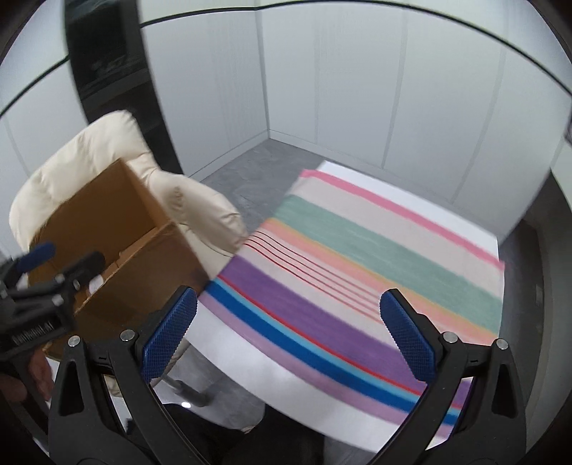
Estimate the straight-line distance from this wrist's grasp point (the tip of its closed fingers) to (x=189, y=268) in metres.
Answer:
0.231

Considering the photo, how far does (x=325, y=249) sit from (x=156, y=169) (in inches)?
19.25

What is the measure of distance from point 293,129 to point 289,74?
1.311 ft

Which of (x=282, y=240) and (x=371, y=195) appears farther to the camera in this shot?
(x=371, y=195)

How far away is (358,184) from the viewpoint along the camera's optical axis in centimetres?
52.4

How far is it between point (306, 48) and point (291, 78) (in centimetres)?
24.0

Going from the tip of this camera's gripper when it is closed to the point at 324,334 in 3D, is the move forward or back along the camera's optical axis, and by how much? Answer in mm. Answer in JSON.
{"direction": "forward", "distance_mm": 174}

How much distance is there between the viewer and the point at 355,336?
11.66 inches

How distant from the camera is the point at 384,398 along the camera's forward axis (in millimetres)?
223

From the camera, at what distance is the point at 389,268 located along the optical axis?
1.213ft

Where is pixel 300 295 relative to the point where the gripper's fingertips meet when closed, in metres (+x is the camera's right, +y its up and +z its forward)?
(0.020, -0.079, 0.218)

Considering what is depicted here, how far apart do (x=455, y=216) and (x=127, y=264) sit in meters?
0.662

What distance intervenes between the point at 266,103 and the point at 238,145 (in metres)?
0.380

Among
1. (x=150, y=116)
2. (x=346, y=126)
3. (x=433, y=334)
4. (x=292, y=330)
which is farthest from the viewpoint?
(x=346, y=126)

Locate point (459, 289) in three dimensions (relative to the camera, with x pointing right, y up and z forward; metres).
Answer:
(0.340, -0.127, 0.321)

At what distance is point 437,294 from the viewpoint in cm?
32.3

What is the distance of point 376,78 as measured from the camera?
2.800 ft

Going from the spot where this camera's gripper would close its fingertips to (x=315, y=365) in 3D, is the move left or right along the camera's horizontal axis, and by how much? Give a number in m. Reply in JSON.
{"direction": "right", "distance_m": 0.040}

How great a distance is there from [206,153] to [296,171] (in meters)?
0.572

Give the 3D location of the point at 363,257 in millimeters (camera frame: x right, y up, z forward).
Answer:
(142, -60, 390)

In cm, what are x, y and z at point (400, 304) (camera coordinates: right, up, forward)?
(5.2, -3.6, 8.6)

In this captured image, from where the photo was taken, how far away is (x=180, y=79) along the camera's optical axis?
849 mm

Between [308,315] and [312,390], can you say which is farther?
[308,315]

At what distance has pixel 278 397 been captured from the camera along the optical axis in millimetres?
241

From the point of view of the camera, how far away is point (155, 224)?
493 mm

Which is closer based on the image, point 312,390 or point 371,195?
point 312,390

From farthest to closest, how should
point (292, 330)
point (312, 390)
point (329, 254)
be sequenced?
point (329, 254)
point (292, 330)
point (312, 390)
